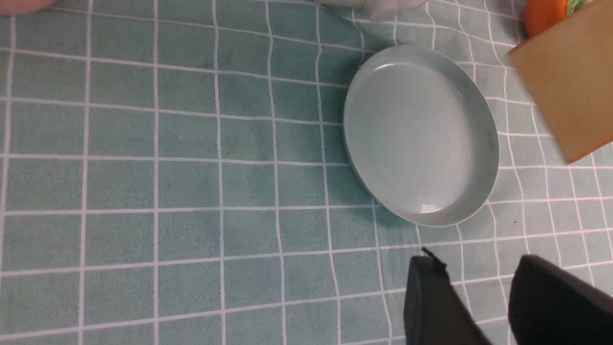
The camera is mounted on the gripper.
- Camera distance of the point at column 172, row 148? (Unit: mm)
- The camera is 338 mm from the point at column 172, row 148.
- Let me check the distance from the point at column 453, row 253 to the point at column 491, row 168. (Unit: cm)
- roughly 9.9 cm
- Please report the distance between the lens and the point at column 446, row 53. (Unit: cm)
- That's 47.4 cm.
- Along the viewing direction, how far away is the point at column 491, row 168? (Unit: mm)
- I'd estimate 451 mm.
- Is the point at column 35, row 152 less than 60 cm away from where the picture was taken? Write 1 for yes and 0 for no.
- 1
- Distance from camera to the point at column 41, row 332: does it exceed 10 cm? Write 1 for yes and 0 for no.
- 1
